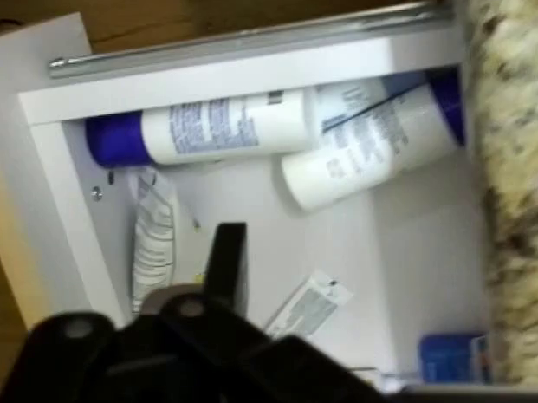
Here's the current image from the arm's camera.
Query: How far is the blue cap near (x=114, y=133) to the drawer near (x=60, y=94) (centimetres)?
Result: I get 3.1 centimetres.
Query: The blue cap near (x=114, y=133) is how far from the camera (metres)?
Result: The camera is 0.295 metres from the blue cap near (x=114, y=133).
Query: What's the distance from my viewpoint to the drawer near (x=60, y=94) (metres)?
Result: 0.275 metres.
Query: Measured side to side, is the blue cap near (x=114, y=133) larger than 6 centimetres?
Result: no
